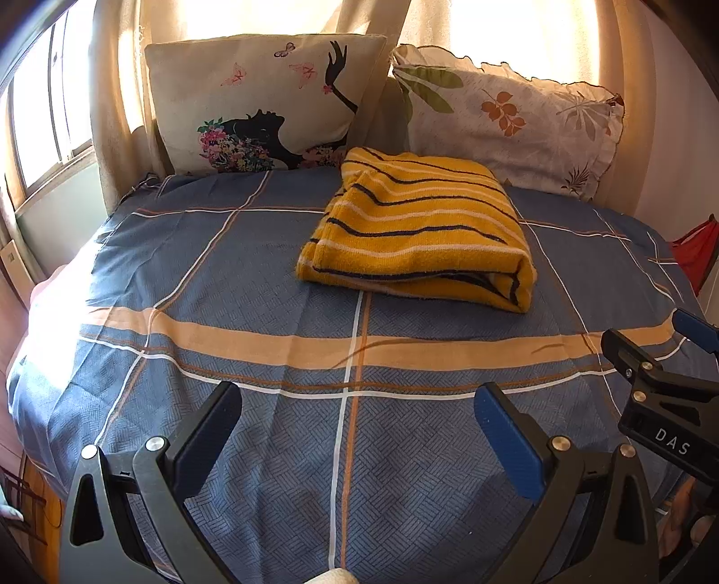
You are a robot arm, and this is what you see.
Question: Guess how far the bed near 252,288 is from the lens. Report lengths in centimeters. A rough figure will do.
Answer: 23 cm.

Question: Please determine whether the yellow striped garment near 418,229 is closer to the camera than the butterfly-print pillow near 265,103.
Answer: Yes.

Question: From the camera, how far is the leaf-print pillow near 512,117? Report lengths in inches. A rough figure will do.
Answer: 13 in.

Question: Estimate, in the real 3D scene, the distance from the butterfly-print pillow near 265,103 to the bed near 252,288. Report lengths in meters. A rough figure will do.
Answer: 0.28 m.

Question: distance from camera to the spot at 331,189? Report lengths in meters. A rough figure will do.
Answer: 0.37 m.

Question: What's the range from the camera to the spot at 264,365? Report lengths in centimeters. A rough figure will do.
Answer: 18 cm.

